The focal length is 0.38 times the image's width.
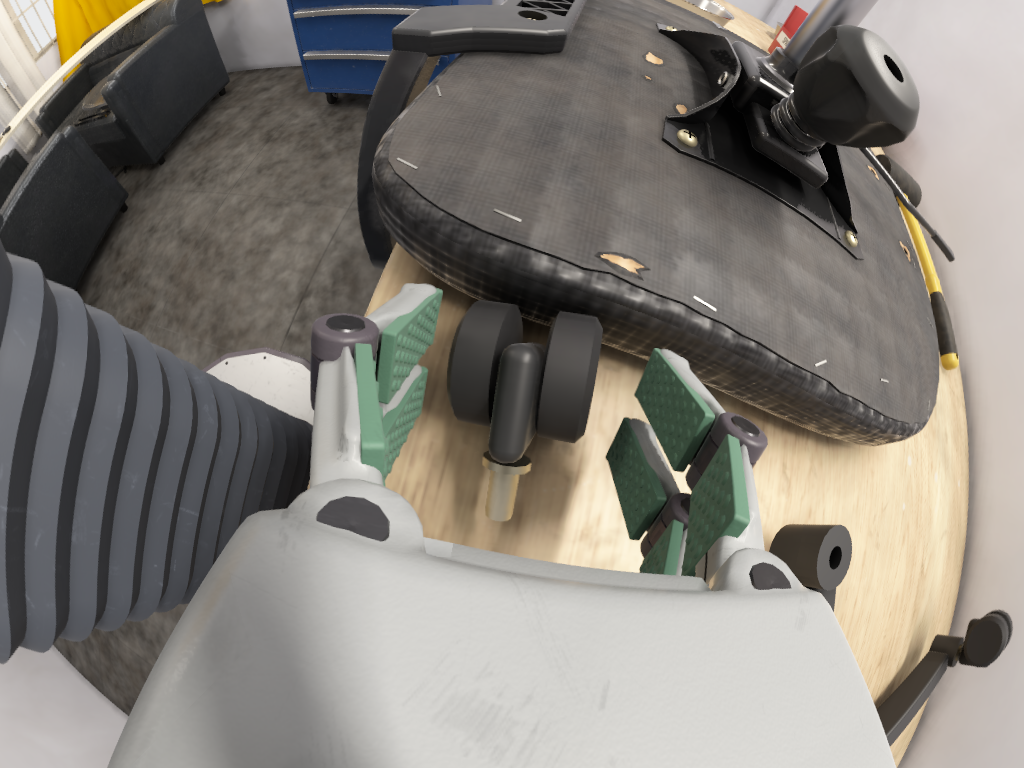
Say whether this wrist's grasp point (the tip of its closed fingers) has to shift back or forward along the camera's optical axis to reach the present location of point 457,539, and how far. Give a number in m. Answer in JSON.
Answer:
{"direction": "forward", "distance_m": 0.031}

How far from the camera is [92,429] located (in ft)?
0.53

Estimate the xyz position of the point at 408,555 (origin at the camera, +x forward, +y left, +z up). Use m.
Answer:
(0.035, 0.010, -0.017)

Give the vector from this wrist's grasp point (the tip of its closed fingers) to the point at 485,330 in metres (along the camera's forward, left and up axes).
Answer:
(0.004, 0.016, 0.023)

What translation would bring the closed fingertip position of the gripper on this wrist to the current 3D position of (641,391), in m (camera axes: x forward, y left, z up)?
(0.005, -0.039, 0.002)

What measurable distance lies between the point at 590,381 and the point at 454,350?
1.87 inches

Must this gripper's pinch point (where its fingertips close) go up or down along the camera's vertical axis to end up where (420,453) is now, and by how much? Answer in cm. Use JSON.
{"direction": "down", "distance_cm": 2.6}

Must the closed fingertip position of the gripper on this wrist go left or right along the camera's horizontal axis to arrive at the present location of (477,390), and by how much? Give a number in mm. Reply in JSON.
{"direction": "left", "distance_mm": 19}

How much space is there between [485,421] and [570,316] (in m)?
0.05

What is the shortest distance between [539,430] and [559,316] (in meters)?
0.04

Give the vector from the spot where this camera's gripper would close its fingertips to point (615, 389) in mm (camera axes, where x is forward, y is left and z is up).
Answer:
(60, -45, 2)

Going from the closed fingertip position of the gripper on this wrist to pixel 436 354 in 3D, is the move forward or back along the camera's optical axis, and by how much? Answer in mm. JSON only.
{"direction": "forward", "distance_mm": 51}

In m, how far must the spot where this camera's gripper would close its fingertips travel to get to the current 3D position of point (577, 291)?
0.04

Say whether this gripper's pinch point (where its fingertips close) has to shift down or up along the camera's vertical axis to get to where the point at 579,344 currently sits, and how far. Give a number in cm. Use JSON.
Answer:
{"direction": "up", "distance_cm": 1.8}

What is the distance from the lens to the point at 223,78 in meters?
1.20

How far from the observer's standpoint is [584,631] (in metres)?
0.03

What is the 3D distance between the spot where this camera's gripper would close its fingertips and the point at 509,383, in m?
0.01

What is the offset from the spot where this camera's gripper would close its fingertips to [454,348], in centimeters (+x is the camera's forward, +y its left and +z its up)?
(0.4, 2.7, 1.7)

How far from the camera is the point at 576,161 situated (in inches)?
5.87

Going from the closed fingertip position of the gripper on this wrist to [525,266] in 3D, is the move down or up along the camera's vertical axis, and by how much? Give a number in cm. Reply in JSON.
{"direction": "up", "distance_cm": 4.7}
